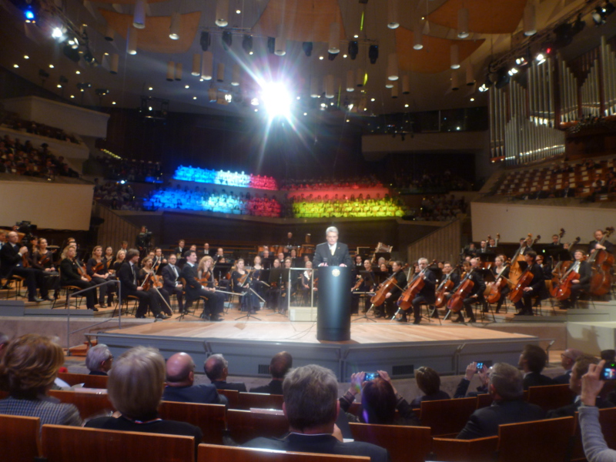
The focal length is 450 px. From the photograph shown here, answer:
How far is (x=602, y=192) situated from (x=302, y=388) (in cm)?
1290

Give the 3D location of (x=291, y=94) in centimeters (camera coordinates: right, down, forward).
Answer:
(-57, -468, 1552)

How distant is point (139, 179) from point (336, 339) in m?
15.6

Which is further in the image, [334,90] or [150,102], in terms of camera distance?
[150,102]

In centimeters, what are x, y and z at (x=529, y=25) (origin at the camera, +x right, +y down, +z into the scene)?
(417, -386, 852)

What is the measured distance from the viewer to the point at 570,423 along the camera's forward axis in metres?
2.17

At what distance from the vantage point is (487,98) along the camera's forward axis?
61.6 feet

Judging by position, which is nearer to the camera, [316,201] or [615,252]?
[615,252]

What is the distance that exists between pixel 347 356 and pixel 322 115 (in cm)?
1732

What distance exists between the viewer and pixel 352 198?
19.2 meters

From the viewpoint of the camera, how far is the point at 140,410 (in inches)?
69.4

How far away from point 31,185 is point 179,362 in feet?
43.2

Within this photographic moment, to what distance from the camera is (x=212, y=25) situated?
44.7 ft

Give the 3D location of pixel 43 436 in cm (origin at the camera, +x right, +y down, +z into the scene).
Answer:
(-96, 75, 164)

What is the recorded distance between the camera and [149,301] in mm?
7758

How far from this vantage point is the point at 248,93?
49.3 ft

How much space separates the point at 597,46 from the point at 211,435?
629 inches

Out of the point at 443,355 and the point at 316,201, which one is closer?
the point at 443,355

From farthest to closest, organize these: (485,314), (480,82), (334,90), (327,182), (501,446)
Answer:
(327,182), (480,82), (334,90), (485,314), (501,446)

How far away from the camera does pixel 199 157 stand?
21328 millimetres

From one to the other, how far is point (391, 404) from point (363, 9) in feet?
39.6

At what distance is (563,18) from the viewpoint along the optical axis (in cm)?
1159

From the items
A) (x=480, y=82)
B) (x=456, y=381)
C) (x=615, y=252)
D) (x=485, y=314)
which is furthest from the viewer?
(x=480, y=82)
